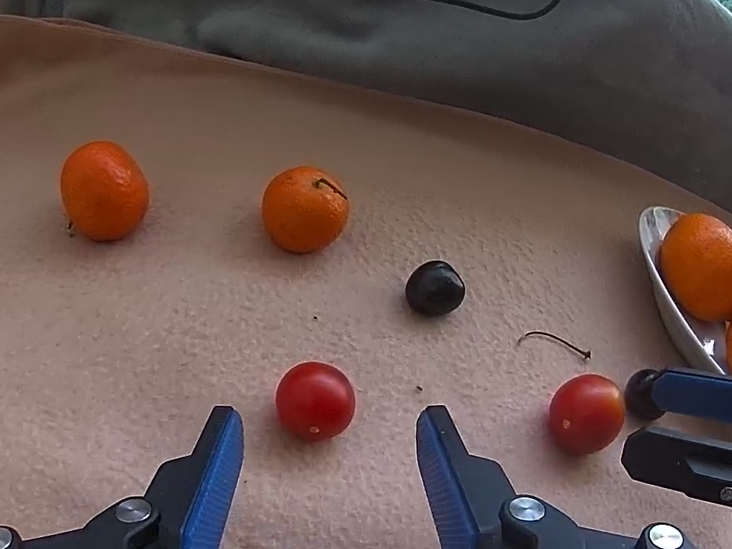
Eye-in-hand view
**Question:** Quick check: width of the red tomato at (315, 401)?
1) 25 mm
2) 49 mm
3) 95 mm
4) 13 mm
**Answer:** 1

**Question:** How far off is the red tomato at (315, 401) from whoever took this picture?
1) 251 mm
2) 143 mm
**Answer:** 2

